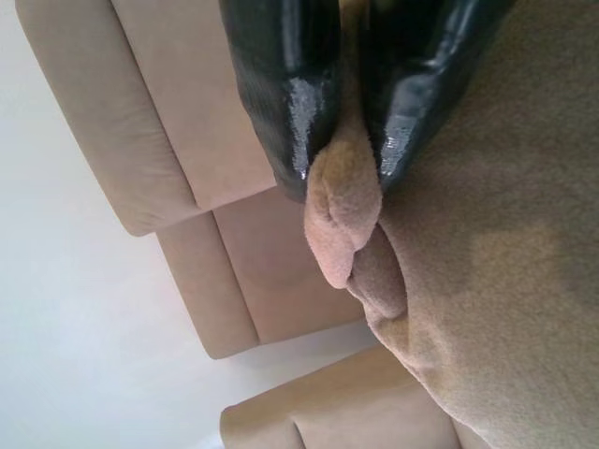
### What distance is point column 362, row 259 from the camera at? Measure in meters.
It's 0.104m away.

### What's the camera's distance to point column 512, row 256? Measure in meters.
Point column 512, row 256 sits about 0.087m away.

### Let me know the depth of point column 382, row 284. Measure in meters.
The camera is 0.106m from point column 382, row 284.

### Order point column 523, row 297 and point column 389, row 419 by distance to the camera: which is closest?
Point column 523, row 297 is closer.

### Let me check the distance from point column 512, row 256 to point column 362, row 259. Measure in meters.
Just about 0.036m.

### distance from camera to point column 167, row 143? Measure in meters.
Around 0.871m.

